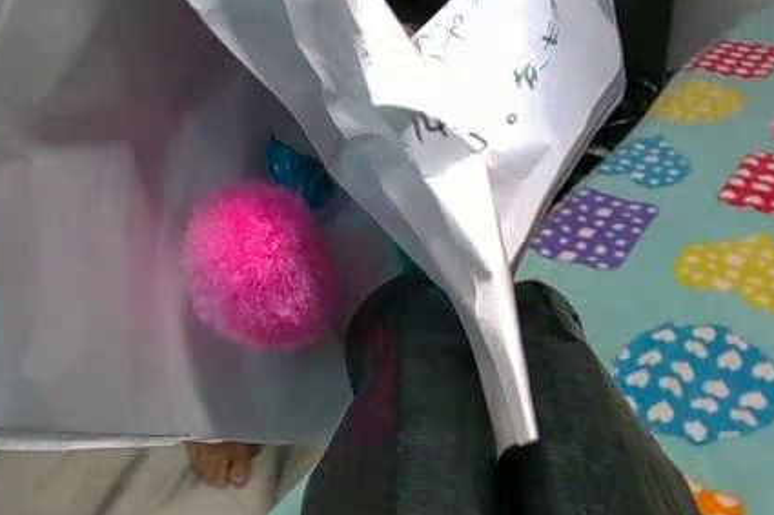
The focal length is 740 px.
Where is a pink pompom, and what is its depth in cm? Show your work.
Location: (259, 264)
Edge pixels: (259, 181), (259, 348)
Size in pixels = 348 - 181 = 167 px
Actual size ≈ 2.3 cm
Distance from the camera = focal length × actual size / size in pixels = 740 × 2.3 / 167 = 10.2 cm
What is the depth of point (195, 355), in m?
0.104
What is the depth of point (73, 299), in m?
0.090
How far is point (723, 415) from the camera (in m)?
0.539
